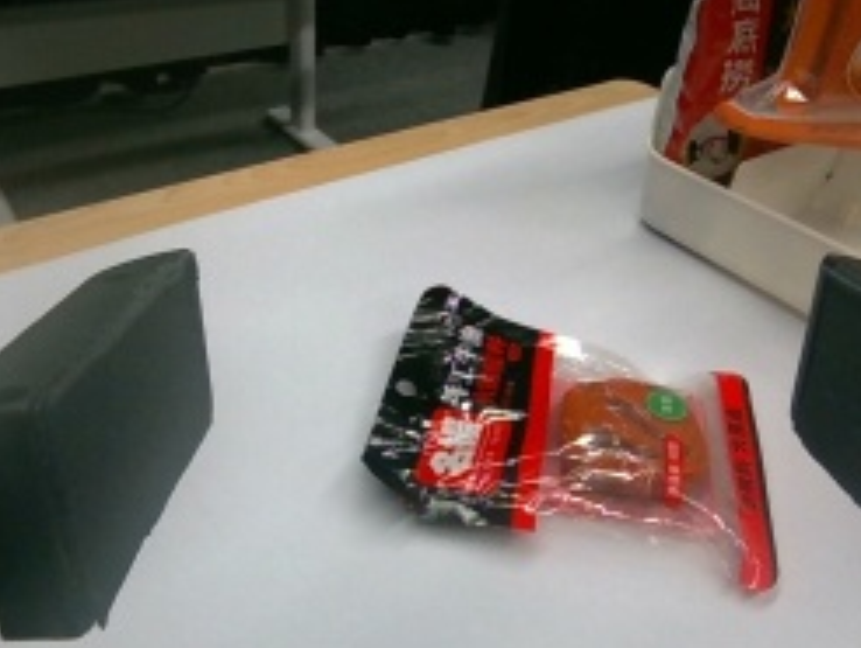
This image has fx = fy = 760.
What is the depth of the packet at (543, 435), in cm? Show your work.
Actual size ≈ 15.5 cm
Edges: (387, 388), (766, 502)
Apparent size = √((766 − 387)² + (502 − 388)²) = 396 px
Depth = focal length × actual size ÷ apparent size = 760 × 15.5 ÷ 396 = 29.7 cm
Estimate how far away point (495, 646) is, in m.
0.24
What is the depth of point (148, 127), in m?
1.97
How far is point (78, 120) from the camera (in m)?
1.94
